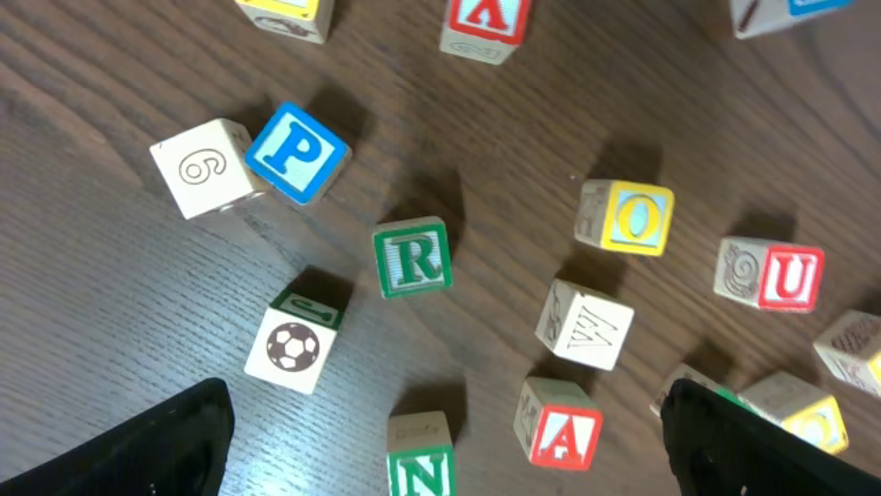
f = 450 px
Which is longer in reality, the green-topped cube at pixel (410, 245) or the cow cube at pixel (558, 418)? The cow cube
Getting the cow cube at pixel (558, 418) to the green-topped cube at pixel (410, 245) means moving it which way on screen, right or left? Left
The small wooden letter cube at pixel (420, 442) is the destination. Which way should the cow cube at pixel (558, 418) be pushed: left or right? Left
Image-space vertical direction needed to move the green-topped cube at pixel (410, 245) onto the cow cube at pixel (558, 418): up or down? Down
